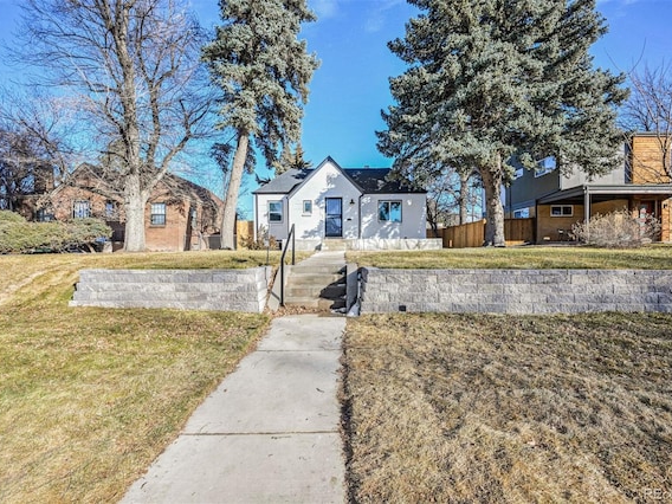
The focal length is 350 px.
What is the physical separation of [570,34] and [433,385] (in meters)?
18.0

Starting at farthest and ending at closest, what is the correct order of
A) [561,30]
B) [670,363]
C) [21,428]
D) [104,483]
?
[561,30] > [670,363] > [21,428] > [104,483]

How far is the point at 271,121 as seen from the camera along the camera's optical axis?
17534 mm

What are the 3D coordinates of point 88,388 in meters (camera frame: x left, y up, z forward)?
(2.25, -1.24, 3.18)

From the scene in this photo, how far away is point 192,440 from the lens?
2.44 metres

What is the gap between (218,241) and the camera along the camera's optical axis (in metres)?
21.0

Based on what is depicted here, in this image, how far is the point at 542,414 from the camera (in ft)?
8.35

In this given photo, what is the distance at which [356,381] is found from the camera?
3.26m

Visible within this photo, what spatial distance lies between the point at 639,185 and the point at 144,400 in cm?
1937

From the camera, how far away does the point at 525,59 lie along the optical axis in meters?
13.0

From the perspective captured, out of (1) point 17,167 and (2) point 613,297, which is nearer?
(2) point 613,297

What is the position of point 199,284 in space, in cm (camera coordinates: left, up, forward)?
(238, -57, 607)

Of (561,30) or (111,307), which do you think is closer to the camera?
(111,307)

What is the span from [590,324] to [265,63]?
1555 cm

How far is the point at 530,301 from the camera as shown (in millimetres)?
5529

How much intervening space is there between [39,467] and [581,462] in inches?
128

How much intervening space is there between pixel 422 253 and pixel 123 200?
478 inches

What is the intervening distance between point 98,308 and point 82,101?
9442mm

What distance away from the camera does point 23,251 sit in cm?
1214

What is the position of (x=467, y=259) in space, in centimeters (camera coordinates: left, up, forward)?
(-295, -17, 765)

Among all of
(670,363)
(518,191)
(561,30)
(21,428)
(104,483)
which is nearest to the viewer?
(104,483)

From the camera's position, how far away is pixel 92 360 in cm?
386
